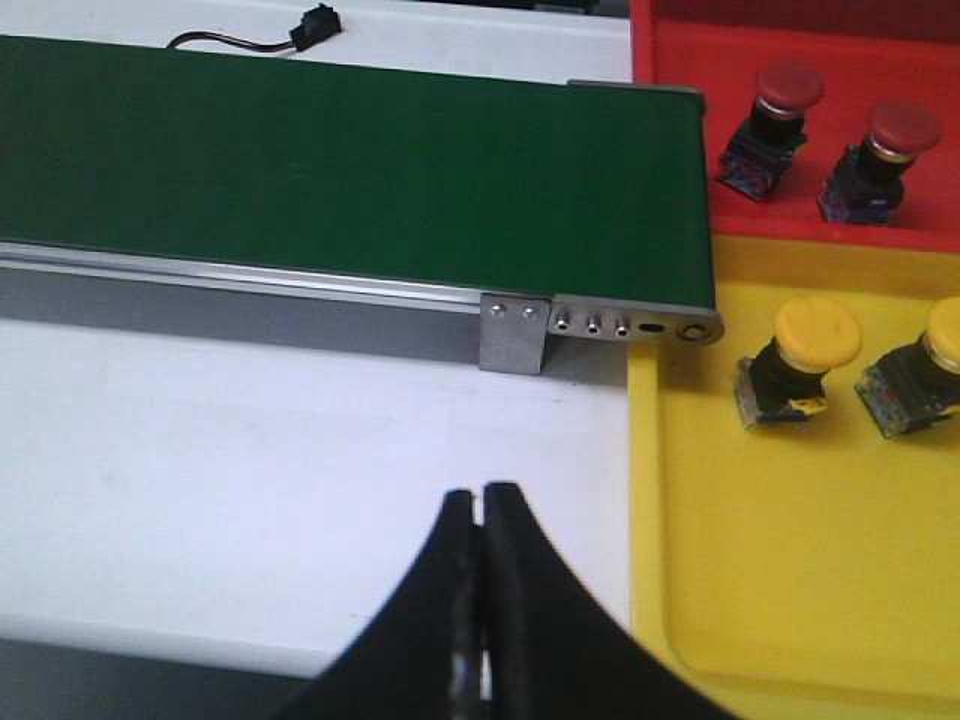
### How much should the claw move across and up or down to aim at the yellow tray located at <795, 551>? Measure in centimeters. Digits only. Use signs: + is right and down.
14.6, 14.3

### Side offset from my fingertips to the red button located at <905, 126>? Measure in centimeters. Digits only. Count right as positive.
22.3

### In which lateral direction, left or right, does the yellow button located at <818, 333> sit relative to the gripper?
right

### In the gripper's own frame, where vertically is the red button located at <905, 126> compared with the gripper's line of pointing? Measure in centimeters. Digits only. Use signs: + is down.
-3.9

### What is the forward (approach-axis) distance from the jaw tips to the yellow tray? Measure in centimeters. Digits only.
19.6

